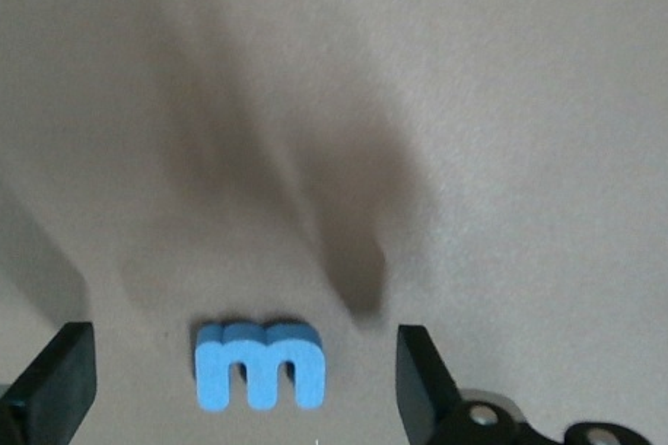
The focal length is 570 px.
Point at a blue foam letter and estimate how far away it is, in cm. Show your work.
Pixel: (261, 347)
Endpoints: (259, 325), (262, 408)
Apparent size = sqrt((262 - 259)**2 + (408 - 325)**2) = 83 px
True size ~ 2.4 cm
Distance = focal length * true size / apparent size = 570 * 2.4 / 83 = 16.5 cm
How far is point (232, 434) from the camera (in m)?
0.169
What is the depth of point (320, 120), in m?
0.141
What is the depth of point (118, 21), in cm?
13.2
